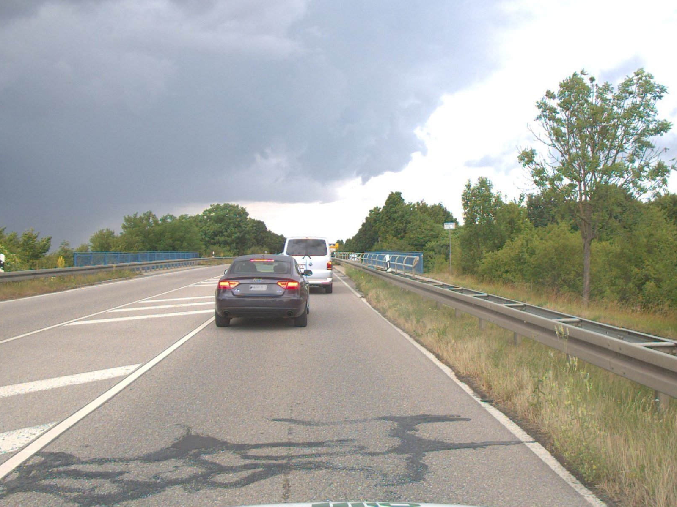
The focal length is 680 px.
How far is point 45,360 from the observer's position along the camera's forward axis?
951 centimetres

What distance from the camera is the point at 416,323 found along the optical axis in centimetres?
1288

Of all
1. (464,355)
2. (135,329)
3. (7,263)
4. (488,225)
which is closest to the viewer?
(464,355)

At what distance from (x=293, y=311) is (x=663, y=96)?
11831mm

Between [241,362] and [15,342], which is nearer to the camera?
[241,362]

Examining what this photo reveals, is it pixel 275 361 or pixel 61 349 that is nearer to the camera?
pixel 275 361

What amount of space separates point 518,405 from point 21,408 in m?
4.74

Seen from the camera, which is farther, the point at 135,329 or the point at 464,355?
the point at 135,329

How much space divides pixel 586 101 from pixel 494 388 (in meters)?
13.3

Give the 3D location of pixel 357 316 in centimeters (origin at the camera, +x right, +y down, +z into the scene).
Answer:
(44, 139, 1577)

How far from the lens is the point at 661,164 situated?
1869 cm

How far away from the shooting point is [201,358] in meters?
9.62

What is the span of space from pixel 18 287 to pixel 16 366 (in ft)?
45.1

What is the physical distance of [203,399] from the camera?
7.03 meters

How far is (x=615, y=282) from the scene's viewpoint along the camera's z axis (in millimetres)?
19064

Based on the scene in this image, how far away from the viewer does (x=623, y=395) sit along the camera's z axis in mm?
6162

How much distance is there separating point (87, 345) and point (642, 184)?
14290mm

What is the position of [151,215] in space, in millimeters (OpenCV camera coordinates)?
(-18493, -3568, 67235)

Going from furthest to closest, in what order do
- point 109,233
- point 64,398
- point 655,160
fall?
point 109,233, point 655,160, point 64,398

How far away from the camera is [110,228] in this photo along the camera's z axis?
64.4 m

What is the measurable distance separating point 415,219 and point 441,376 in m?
64.6

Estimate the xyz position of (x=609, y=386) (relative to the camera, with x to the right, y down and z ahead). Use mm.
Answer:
(2499, 1175, 6344)

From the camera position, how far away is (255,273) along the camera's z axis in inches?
510
